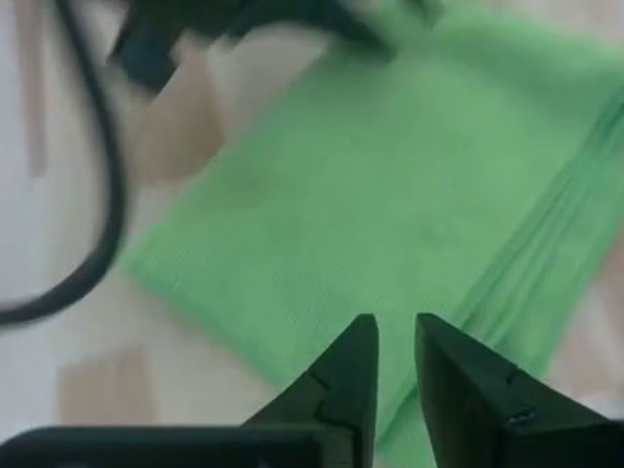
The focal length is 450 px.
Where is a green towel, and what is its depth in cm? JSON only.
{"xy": [425, 188], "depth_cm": 19.6}
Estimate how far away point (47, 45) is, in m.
0.26
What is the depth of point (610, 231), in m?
0.19
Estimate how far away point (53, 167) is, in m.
0.23
